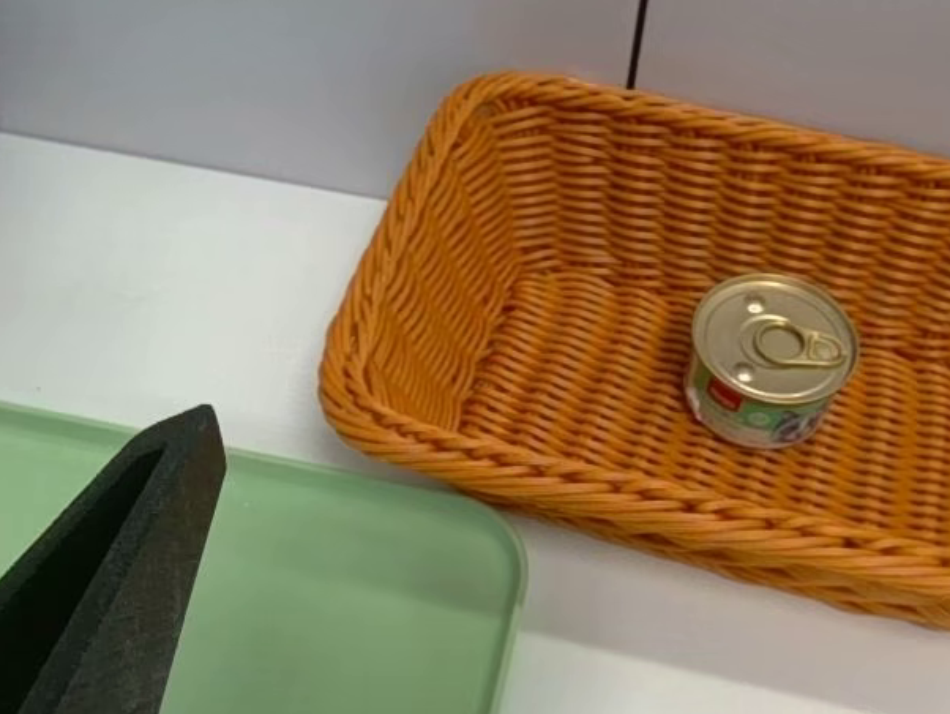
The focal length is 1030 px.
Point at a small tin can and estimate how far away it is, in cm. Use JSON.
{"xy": [775, 335], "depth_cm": 41.5}
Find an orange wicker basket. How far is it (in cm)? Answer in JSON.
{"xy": [594, 196], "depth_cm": 45.3}
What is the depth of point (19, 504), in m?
0.406
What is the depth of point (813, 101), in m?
0.422
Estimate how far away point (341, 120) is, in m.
0.481
